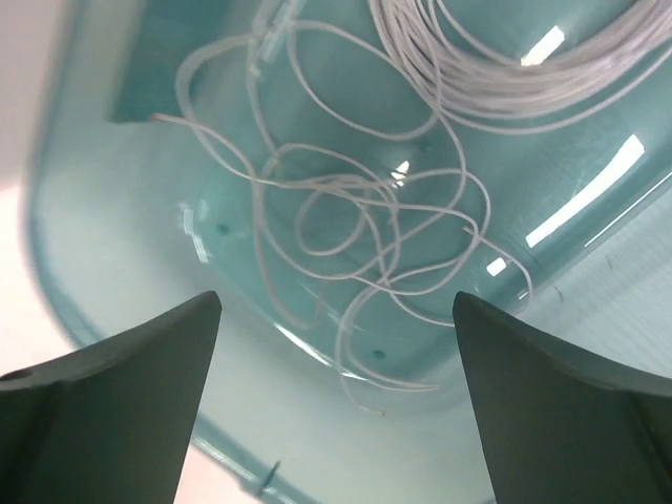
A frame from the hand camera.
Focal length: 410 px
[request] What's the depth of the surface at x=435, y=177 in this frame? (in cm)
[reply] 21.6cm
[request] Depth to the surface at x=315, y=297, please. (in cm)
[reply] 26.6cm
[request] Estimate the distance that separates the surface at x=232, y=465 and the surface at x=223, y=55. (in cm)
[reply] 21.7cm
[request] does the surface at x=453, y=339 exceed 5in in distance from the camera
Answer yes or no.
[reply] yes
